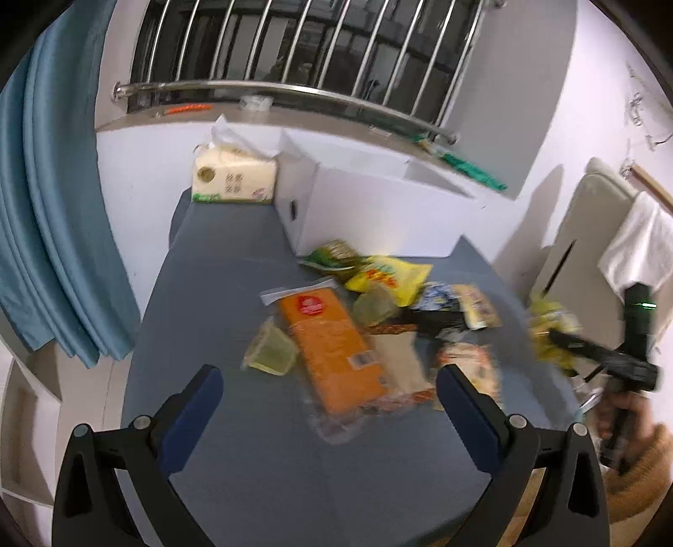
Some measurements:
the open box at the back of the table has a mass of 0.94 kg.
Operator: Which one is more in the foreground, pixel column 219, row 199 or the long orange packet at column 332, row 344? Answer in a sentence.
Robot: Between pixel column 219, row 199 and the long orange packet at column 332, row 344, the one closer to the camera is the long orange packet at column 332, row 344.
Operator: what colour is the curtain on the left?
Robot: blue
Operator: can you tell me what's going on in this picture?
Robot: a table by a railed window holds a bunch of packets and an open box, while someone on the right holds a black gripper tool with a packet by its tip.
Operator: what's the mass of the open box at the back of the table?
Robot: its mass is 0.94 kg.
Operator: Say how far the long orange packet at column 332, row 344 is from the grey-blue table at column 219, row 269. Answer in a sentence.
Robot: In the real scene, the long orange packet at column 332, row 344 and the grey-blue table at column 219, row 269 are separated by 0.151 meters, point to point.
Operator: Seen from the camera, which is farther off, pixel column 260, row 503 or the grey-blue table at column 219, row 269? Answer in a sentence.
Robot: Of the two, pixel column 260, row 503 and the grey-blue table at column 219, row 269, the farther is the grey-blue table at column 219, row 269.
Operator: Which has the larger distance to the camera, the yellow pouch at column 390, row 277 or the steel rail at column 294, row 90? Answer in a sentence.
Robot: Checking the yellow pouch at column 390, row 277 against the steel rail at column 294, row 90, the farther from the camera turns out to be the steel rail.
